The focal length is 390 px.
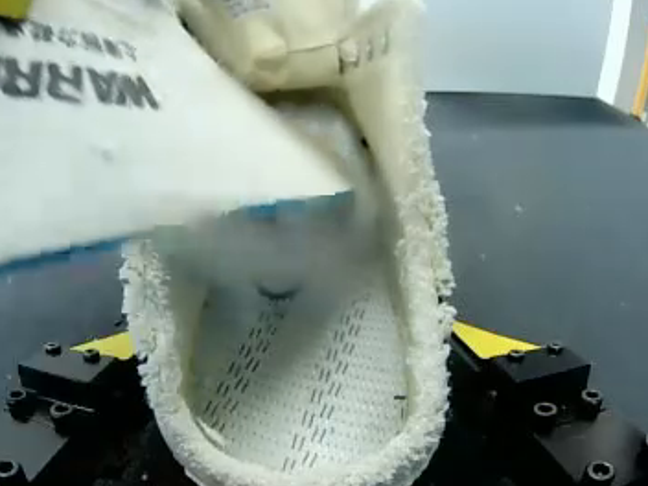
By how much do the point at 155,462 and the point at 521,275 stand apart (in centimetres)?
15.4

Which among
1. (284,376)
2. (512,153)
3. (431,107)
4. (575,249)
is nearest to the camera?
(284,376)

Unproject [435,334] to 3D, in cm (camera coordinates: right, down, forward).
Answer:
(2.3, 1.9, 7.7)

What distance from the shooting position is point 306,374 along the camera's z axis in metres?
0.10

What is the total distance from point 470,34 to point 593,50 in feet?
0.65

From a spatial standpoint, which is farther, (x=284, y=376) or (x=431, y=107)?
(x=431, y=107)

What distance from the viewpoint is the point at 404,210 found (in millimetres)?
87

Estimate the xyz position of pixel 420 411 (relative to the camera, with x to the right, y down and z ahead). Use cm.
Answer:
(1.9, 3.4, 7.1)

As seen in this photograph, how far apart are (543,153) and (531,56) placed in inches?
6.59

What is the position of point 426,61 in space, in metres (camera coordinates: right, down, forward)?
(0.096, -0.164, 0.321)

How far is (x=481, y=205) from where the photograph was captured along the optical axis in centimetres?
19.5

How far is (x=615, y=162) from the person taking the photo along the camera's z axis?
0.25m

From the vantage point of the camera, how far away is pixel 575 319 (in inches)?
5.22

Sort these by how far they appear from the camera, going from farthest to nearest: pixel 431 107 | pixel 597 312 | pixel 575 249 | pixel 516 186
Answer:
pixel 431 107, pixel 516 186, pixel 575 249, pixel 597 312

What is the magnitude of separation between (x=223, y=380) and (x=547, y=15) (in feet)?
1.42

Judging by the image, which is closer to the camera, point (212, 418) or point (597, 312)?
point (212, 418)

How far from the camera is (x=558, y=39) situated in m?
0.33

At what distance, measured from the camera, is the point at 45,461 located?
0.158 ft

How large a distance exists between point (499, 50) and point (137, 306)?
391mm

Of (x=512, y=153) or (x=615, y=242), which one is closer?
(x=615, y=242)

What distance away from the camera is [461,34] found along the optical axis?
0.31 m

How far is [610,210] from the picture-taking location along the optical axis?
7.59 inches

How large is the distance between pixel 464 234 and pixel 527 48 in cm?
29.0
